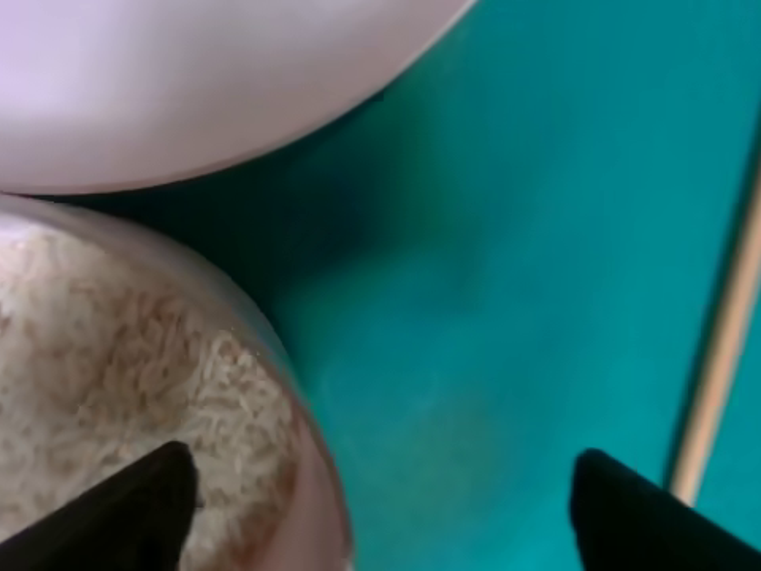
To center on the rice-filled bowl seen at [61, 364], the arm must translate left.
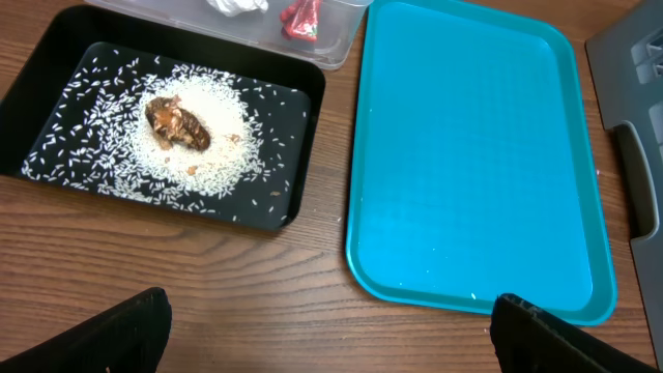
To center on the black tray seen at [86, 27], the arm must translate left.
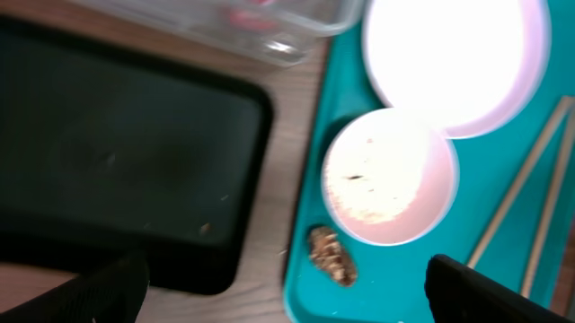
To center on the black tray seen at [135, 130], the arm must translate left.
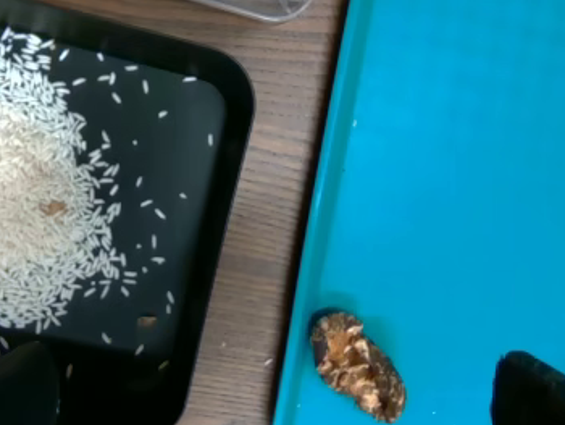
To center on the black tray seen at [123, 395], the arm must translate left.
